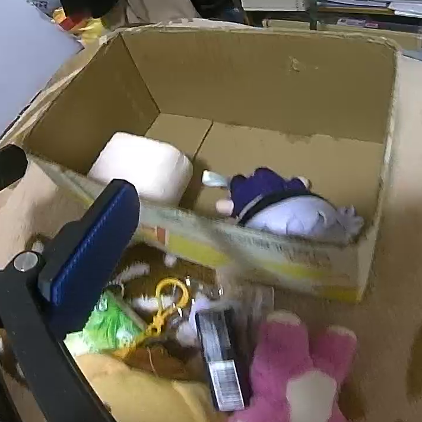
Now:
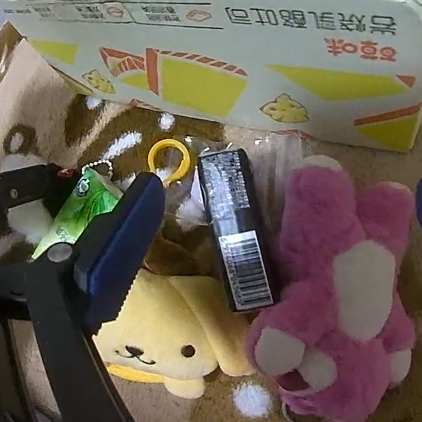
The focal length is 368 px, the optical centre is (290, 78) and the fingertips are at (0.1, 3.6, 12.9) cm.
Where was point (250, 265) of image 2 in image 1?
[230, 382]
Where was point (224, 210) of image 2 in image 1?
[213, 347]
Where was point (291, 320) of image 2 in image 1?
[256, 419]
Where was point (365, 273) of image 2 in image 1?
[312, 392]
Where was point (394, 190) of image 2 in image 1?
[340, 335]
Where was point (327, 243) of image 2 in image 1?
[285, 372]
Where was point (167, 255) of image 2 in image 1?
[170, 368]
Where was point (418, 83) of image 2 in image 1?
[352, 278]
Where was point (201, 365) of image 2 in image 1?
out of view
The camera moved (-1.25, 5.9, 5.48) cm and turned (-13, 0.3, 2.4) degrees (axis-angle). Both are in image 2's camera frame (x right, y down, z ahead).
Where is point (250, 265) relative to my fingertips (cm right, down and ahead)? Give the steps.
In image 1: (230, 382)
Lens distortion: too large to triangulate
Depth ~ 12.3 cm
Right of the camera ~ -1.5 cm
Down from the camera ~ 6.9 cm
Offset = (right, down, depth) - fingertips = (-1.5, 6.9, 12.3) - (0.1, 3.6, 12.9) = (-1.6, 3.3, -0.6) cm
Is that point where the fingertips would close? no
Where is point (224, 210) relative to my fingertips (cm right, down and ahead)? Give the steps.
In image 1: (213, 347)
Lens distortion: too large to triangulate
Depth ~ 13.0 cm
Right of the camera ~ -2.5 cm
Down from the camera ~ 5.0 cm
Offset = (right, down, depth) - fingertips = (-2.5, 5.0, 13.0) - (0.1, 3.6, 12.9) = (-2.6, 1.4, 0.1) cm
Is that point where the fingertips would close? maybe
